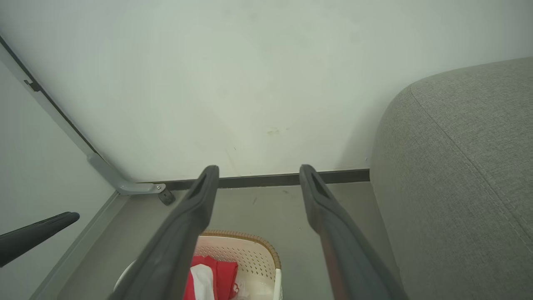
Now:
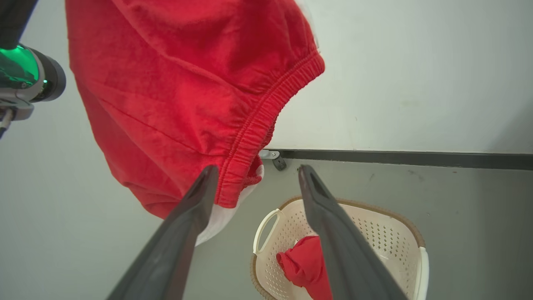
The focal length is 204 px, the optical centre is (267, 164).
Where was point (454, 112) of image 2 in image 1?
[305, 140]
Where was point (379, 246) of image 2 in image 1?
[256, 272]
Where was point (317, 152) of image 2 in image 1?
hidden
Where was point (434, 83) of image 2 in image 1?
[285, 115]
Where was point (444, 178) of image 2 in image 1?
hidden
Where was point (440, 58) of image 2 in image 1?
[285, 95]
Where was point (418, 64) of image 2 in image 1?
[270, 99]
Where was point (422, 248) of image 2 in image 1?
[277, 270]
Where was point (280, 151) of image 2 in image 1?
[166, 184]
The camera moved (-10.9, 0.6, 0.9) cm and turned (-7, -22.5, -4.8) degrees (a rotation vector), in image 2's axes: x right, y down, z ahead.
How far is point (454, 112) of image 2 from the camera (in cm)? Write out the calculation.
Match in image 1: (305, 140)
Lens distortion: too large to triangulate
Estimated depth: about 44.4 cm
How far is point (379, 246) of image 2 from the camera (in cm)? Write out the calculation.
Match in image 1: (256, 272)
Lens distortion: small
Corrected for the turn = (256, 272) rotated by (7, 22.5, 4.8) degrees = (329, 248)
Parallax in x = 329 - 379 = -50 px
Pixels from centre = 329 - 267 = 62 px
Depth = (focal length * move right - pixels from centre * move ahead) / parallax = (204 * (-10.9) - 62 * 0.9) / (-50) = (-2223.6 - 55.8) / (-50) = -2279.4 / (-50) = 45.6 cm
